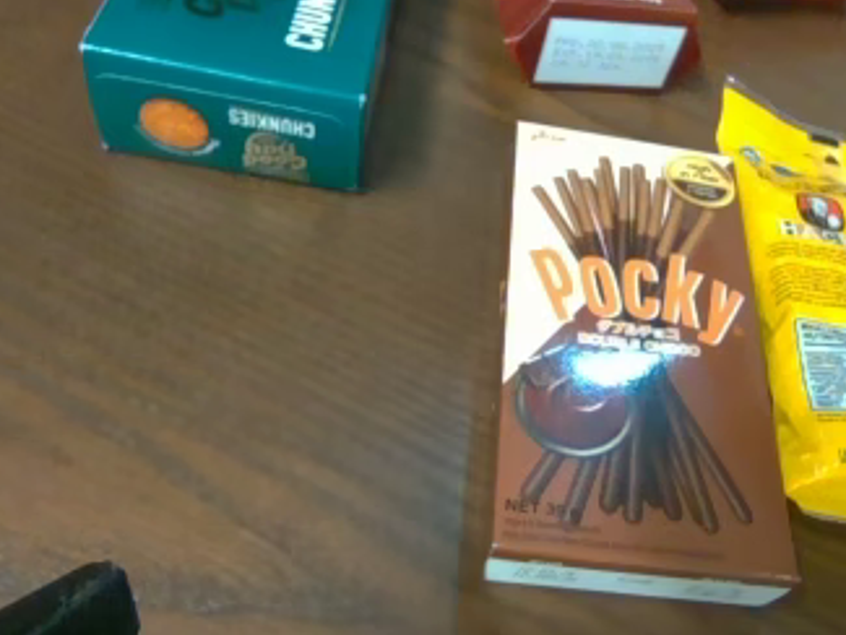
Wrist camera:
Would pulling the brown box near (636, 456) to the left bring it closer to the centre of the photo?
yes
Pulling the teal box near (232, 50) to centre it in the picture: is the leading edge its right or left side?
right
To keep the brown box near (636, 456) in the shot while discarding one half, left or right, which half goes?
left
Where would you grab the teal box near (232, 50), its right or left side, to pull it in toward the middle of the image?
right
